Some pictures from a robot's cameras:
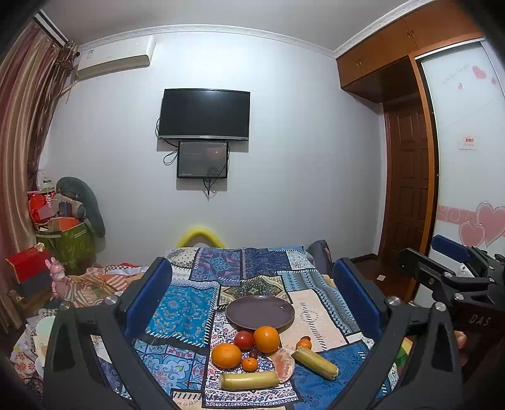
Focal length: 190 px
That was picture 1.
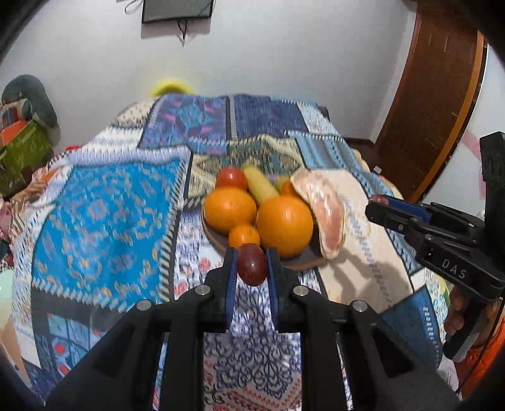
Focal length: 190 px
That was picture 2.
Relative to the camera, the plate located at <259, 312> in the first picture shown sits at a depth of 0.50 meters.
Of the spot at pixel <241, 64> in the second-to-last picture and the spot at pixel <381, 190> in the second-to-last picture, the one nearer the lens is the spot at pixel <241, 64> in the second-to-last picture.
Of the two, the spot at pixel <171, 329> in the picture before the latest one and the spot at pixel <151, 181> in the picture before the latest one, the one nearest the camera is the spot at pixel <171, 329> in the picture before the latest one.
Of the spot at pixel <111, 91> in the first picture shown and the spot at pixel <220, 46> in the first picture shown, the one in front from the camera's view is the spot at pixel <111, 91> in the first picture shown.
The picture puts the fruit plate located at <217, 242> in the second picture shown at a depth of 0.21 meters.
